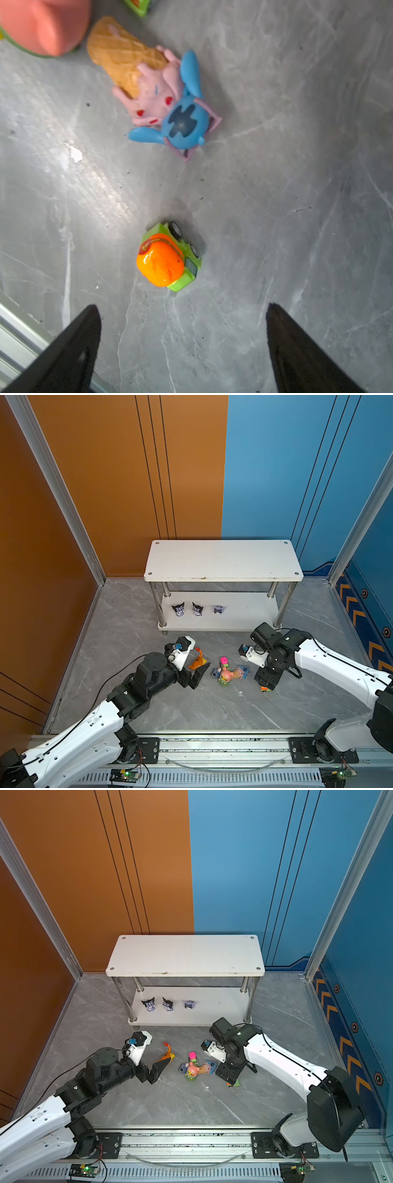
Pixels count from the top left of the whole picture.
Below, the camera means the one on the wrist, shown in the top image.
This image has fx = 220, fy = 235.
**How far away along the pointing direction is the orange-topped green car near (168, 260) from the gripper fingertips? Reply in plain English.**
Projected onto the approach axis, the distance from the fingertips to the orange-topped green car near (168, 260) comes to 4.4 centimetres.

